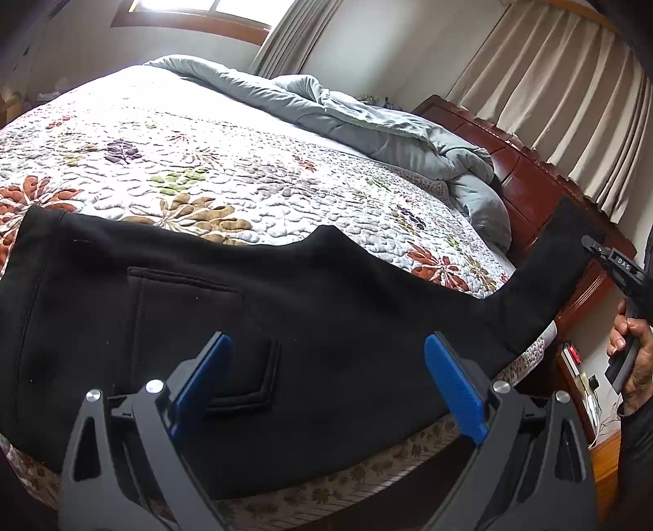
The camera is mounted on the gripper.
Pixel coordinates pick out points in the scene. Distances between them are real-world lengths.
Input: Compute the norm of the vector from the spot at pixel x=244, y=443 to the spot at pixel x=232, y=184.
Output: 12.5 in
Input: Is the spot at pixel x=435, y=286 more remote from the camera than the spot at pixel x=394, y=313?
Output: yes
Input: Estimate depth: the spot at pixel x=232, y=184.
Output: 12.7 in
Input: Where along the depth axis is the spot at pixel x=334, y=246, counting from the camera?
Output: 10.5 in
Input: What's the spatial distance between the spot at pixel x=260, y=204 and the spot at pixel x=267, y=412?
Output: 10.3 in
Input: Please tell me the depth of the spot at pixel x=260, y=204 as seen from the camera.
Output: 12.6 in
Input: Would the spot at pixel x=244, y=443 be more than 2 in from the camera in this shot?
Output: yes
